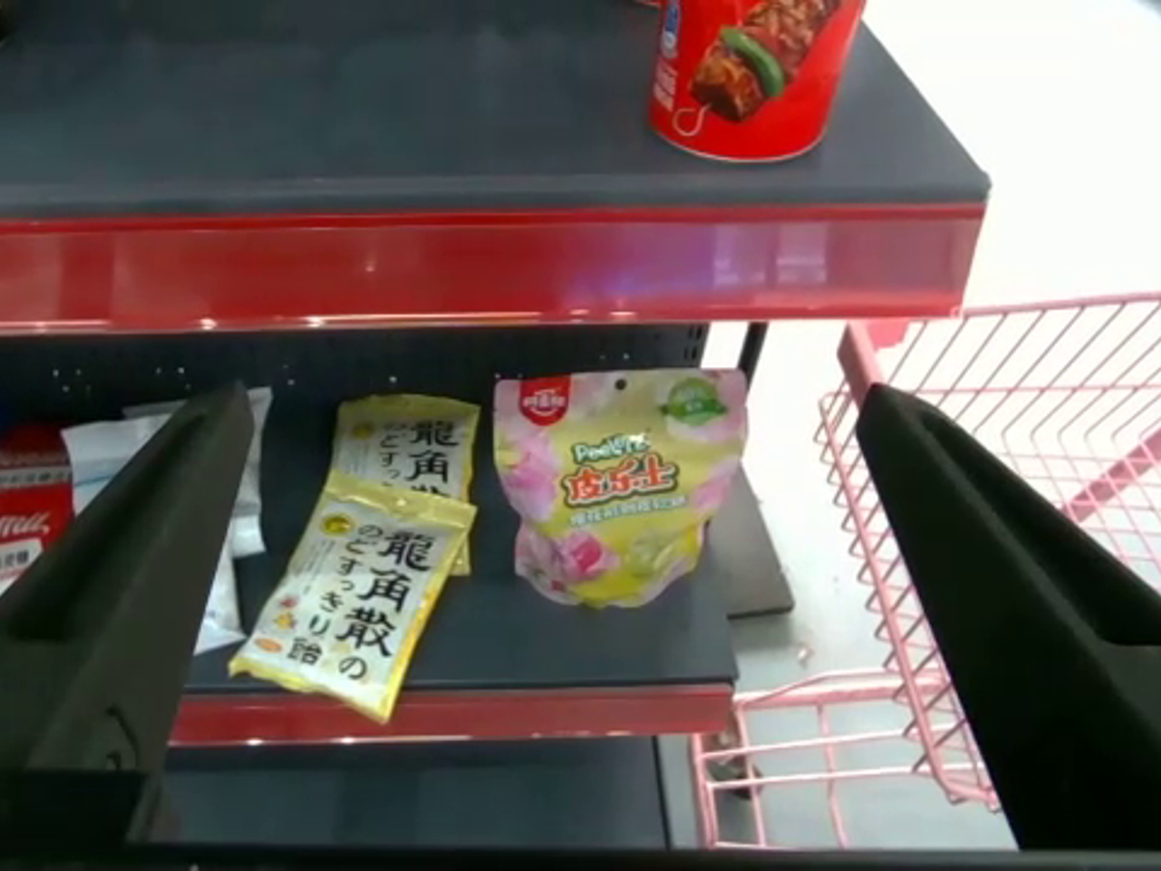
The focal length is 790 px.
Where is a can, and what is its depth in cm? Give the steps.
Pixel: (748, 52)
Opposite edges: (654, 81), (840, 81)
Apparent size = 840 − 654 = 186 px
Real size ≈ 6.4 cm
Distance = focal length × real size ÷ apparent size = 790 × 6.4 ÷ 186 = 27.2 cm
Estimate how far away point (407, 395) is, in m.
0.79
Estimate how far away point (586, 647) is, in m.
0.64
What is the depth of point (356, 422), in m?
0.76
